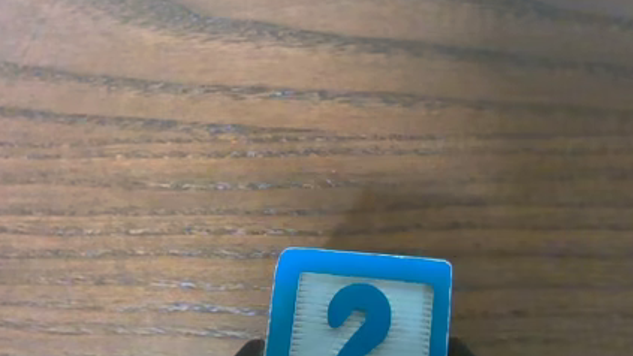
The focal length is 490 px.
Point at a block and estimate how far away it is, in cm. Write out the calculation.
Location: (358, 329)
Opposite edges: (266, 340), (445, 355)
Size in the image = √((445 − 266)² + (355 − 340)²) = 180 px
Physical size ≈ 3.0 cm
Depth = focal length × physical size / size in the image = 490 × 3.0 / 180 = 8.2 cm
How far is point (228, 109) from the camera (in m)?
0.124
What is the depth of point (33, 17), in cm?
13.7
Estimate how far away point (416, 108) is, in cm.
12.0
